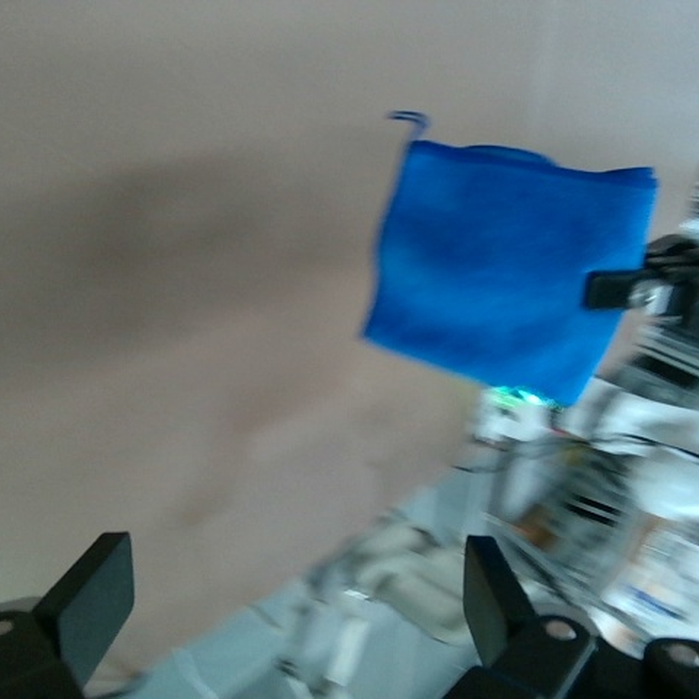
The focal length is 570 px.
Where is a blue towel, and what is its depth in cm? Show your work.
Pixel: (495, 233)
Endpoints: (472, 377), (526, 151)
Apparent size = √((526 - 472)² + (377 - 151)²) = 232 px
True size ≈ 15.6 cm
Depth = focal length × true size / apparent size = 570 × 15.6 / 232 = 38.3 cm
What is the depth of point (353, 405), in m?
0.831
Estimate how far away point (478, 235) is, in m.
0.377
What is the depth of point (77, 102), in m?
0.446
